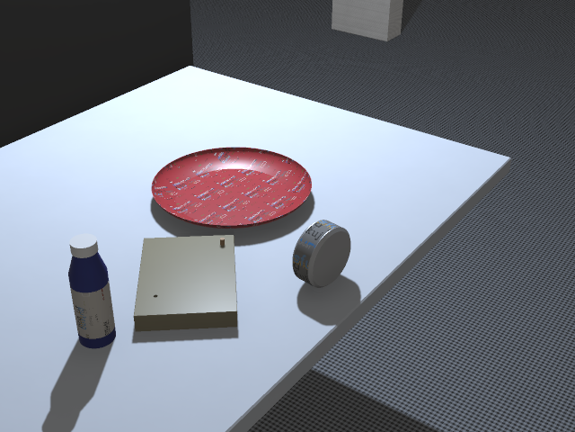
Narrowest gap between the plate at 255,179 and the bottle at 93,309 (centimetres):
22
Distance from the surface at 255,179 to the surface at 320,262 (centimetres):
32
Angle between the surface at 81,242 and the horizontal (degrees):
0
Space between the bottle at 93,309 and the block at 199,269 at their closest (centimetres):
2
